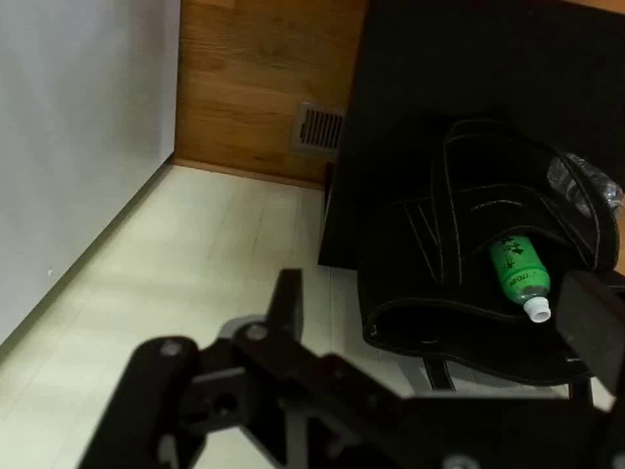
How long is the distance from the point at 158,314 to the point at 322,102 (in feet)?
2.268

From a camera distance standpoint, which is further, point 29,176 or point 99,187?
point 99,187

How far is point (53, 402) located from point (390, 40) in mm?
720

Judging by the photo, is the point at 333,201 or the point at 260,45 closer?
the point at 333,201

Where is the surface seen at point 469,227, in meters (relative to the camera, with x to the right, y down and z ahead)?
(0.243, -0.012, 0.728)

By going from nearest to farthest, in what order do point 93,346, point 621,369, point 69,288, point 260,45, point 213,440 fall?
point 621,369 < point 213,440 < point 93,346 < point 69,288 < point 260,45

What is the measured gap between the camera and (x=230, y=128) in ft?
4.224

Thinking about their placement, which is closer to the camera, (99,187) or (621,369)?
(621,369)

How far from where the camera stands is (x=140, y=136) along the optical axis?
3.511 ft

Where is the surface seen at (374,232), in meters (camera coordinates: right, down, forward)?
(0.109, -0.004, 0.837)

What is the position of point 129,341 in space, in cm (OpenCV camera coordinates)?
(-28.8, 16.8, 77.0)

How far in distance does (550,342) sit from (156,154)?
96.2cm

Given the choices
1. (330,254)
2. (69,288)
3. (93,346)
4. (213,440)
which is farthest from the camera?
(330,254)

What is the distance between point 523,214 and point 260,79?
76.5 centimetres

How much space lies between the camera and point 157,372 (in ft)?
0.332

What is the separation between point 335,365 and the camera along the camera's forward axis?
3.77 inches

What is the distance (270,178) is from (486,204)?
71.4 cm

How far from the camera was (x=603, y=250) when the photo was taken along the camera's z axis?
625mm

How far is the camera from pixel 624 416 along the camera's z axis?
0.257 feet

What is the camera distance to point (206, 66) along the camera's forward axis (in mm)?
1213

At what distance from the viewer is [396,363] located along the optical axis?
810 millimetres

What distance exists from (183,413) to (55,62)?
0.722 m

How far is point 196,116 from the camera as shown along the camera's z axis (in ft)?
4.187
